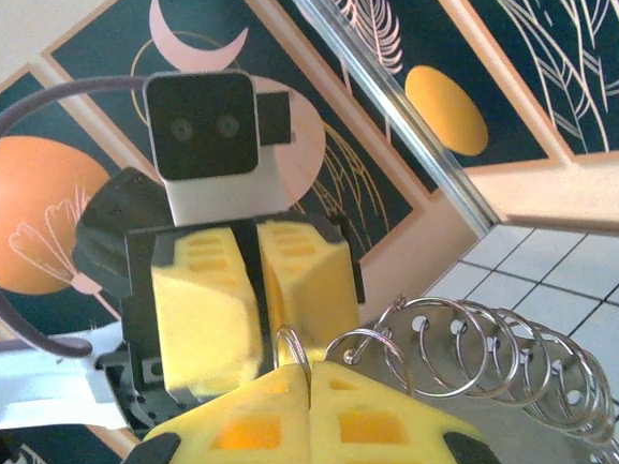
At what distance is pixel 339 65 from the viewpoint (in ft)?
2.521

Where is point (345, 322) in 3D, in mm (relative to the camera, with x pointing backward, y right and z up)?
(-119, 10, -25)

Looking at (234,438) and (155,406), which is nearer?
(234,438)

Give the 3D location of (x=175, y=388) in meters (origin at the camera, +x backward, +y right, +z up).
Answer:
(-0.110, -0.035, -0.041)

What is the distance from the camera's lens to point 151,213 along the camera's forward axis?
9.46 inches

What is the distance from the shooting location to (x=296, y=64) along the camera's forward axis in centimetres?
75.4

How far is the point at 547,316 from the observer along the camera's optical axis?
1.700 feet

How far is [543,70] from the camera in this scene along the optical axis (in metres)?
0.483

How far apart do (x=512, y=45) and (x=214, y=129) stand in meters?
0.455

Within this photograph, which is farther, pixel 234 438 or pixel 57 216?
pixel 57 216

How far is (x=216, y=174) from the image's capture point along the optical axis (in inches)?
7.01

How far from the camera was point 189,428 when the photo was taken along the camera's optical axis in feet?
0.213

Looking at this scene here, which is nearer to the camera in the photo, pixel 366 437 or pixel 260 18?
pixel 366 437

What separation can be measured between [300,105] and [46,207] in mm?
465

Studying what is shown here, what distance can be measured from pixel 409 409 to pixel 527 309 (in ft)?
1.824

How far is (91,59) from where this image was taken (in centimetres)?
68.3

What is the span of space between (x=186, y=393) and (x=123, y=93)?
70.2 cm

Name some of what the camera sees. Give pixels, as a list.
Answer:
- keyring (392,347)
